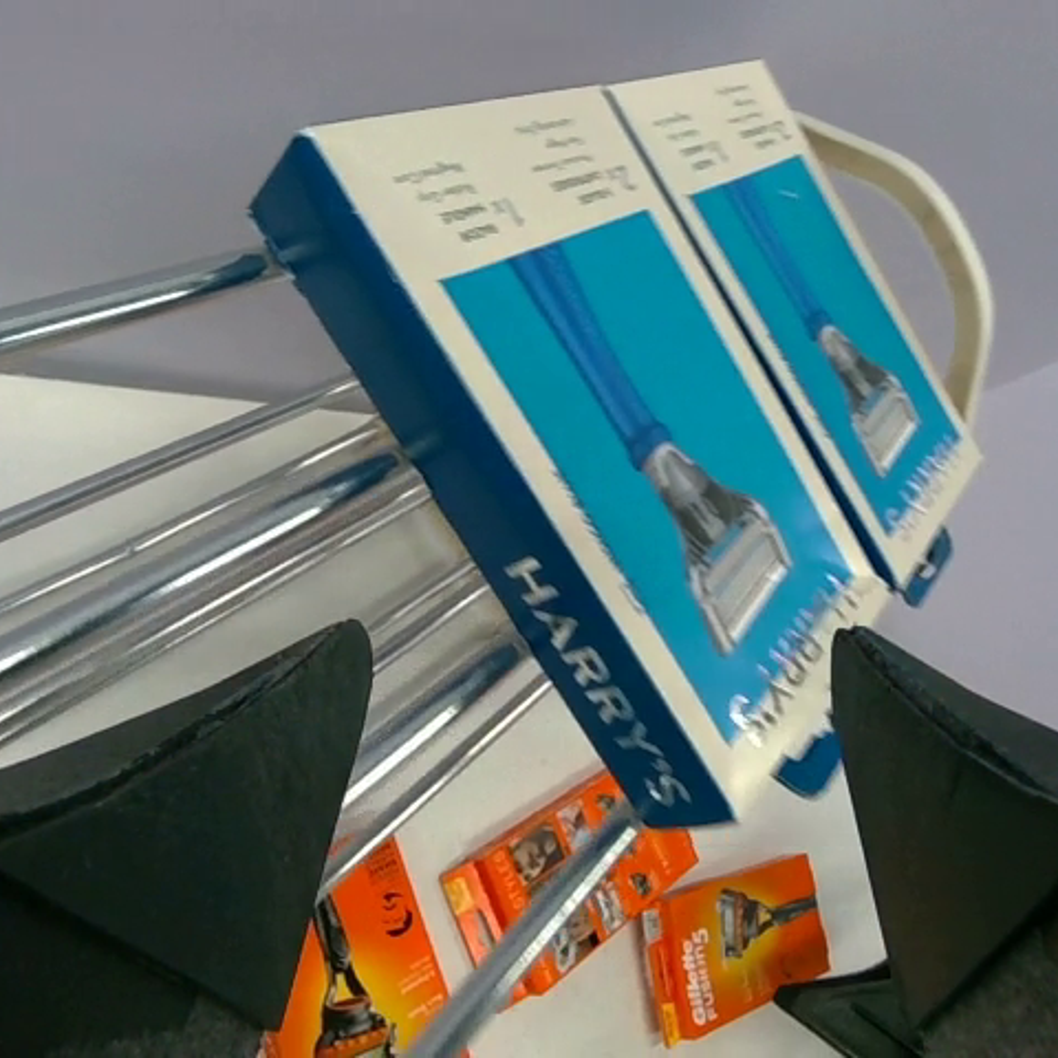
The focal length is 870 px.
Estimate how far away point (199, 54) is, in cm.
32.2
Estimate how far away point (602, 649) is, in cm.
20.8
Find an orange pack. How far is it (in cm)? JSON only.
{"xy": [732, 937], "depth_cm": 68.2}
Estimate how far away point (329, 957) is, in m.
0.479
